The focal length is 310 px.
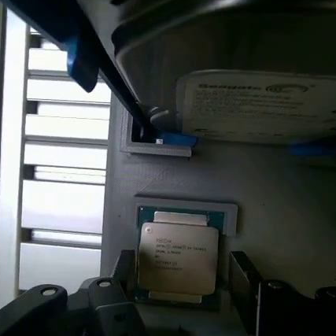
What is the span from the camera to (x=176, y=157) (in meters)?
0.175

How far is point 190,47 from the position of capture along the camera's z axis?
0.149ft

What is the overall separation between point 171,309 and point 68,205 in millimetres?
85

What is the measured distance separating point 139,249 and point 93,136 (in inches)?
2.80

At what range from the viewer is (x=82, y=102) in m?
0.184

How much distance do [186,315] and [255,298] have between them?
3.16 inches

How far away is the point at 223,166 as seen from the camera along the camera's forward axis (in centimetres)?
17.5

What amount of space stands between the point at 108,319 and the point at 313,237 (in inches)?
5.33

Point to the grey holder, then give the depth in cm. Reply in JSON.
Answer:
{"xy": [230, 218], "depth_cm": 16.4}

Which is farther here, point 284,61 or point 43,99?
point 43,99

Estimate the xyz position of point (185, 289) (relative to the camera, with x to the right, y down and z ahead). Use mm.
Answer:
(9, 64, 162)

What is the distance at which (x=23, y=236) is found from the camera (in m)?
0.188

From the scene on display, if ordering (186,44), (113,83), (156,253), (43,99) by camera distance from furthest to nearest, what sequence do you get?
(43,99)
(156,253)
(113,83)
(186,44)

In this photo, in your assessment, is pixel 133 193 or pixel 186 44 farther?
pixel 133 193

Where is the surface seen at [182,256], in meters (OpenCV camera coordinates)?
(0.008, 0.047, 0.162)

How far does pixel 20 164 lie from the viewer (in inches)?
7.30

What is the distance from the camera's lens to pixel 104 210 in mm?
178

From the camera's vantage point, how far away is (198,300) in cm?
16.3
